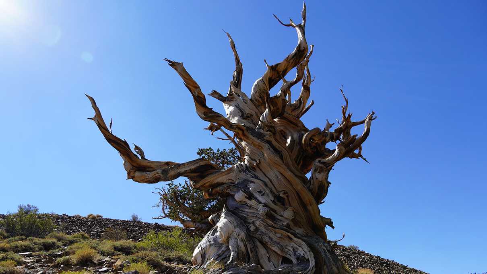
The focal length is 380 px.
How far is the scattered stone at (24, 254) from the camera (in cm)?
841.8
